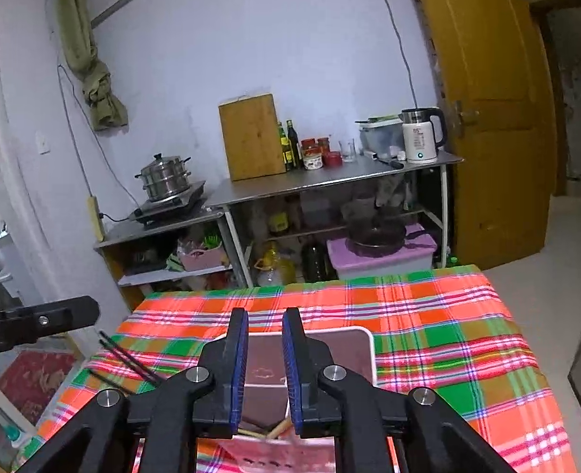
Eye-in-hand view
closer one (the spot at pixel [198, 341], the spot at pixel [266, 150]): The spot at pixel [198, 341]
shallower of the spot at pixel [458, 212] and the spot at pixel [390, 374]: The spot at pixel [390, 374]
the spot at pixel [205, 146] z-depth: 1.59 m
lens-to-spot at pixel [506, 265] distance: 1.46 m
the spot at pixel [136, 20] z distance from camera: 1.23 m
